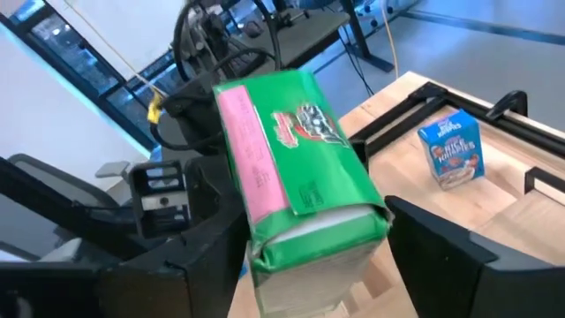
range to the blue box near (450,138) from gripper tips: 16 inches
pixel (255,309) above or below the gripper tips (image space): below
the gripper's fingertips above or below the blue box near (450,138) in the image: below
